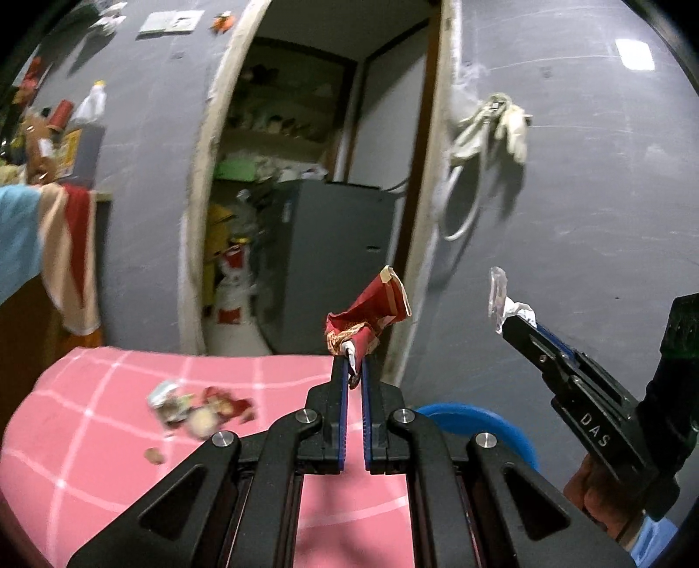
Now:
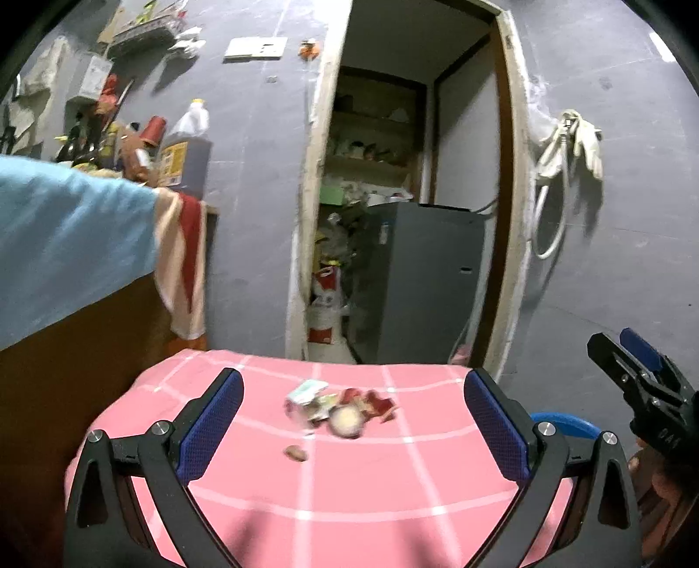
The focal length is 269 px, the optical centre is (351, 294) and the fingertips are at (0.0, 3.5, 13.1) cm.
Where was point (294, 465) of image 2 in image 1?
[152, 468]
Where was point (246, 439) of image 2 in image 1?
[112, 441]
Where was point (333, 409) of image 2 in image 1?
[190, 410]
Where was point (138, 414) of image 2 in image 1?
[31, 421]
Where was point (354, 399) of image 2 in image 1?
[210, 399]
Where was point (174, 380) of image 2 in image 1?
[59, 383]
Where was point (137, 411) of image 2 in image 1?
[31, 417]
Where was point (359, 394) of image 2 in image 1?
[217, 394]
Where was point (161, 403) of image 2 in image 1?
[47, 407]
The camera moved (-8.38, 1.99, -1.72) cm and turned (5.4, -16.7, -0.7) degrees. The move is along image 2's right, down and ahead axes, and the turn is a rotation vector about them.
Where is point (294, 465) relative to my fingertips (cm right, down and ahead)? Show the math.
Same point in image 1: (152, 468)
Lens distortion: too large to triangulate
Depth: about 20.2 cm
Right of the camera: about -5.1 cm
Down from the camera: about 15.4 cm
Offset = (right, down, depth) - fingertips = (-5.1, 15.4, 20.2) - (0.0, 3.5, 13.1) = (-5.1, 11.9, 7.1) cm
If I closed now, would that point be between the fingertips? no
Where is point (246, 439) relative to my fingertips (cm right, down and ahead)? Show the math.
Same point in image 1: (112, 441)
Lens distortion: too large to triangulate
Depth: about 21.8 cm
Right of the camera: about -10.2 cm
Down from the camera: about 14.1 cm
Offset = (right, down, depth) - fingertips = (-10.2, 14.1, 21.8) - (0.0, 3.5, 13.1) = (-10.2, 10.6, 8.7) cm
If I closed now, would that point be between the fingertips? no
